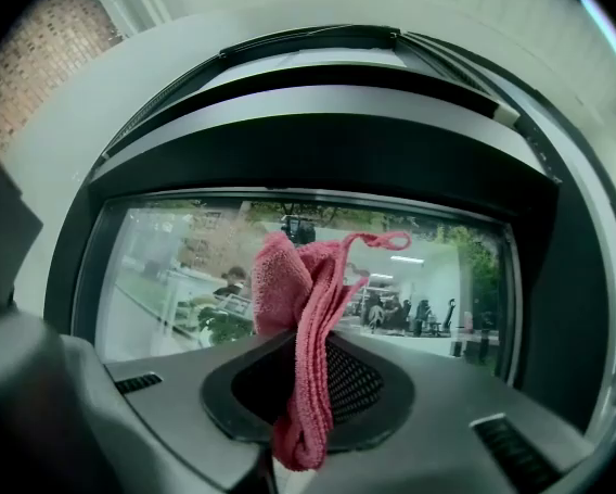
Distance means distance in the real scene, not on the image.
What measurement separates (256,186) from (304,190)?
5.5cm

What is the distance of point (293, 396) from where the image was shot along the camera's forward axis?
0.275 ft

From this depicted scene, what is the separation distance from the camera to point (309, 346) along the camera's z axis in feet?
0.294

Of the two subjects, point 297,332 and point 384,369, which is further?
point 297,332

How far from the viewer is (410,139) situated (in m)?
0.091

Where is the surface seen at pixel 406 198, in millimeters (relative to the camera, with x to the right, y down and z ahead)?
(94, -47, 139)

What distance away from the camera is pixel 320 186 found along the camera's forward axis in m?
0.155

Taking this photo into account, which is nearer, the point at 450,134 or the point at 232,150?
the point at 450,134

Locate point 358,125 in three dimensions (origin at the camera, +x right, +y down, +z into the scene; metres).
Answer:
(0.034, -0.083, 0.094)

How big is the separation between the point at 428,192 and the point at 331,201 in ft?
0.311

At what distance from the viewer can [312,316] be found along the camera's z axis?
9.7 cm

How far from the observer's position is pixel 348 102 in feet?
0.287

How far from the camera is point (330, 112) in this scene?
8.9 centimetres

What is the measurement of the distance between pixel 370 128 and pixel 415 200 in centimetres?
8.4

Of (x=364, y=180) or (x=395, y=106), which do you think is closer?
(x=395, y=106)

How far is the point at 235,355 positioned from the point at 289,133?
14.6 cm

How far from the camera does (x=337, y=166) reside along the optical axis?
130mm

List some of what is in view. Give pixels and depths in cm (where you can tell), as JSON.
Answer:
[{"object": "glass", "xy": [165, 277]}, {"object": "pink cloth", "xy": [302, 330], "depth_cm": 9.4}]
